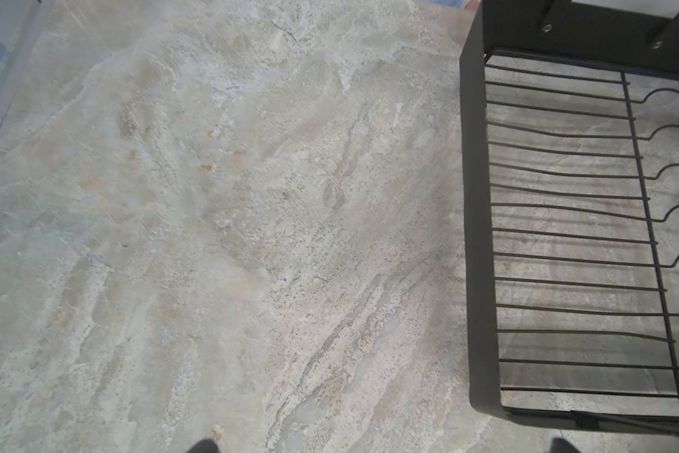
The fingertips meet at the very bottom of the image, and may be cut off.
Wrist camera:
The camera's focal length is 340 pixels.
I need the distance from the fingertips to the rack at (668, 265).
Looks like 0.302m.

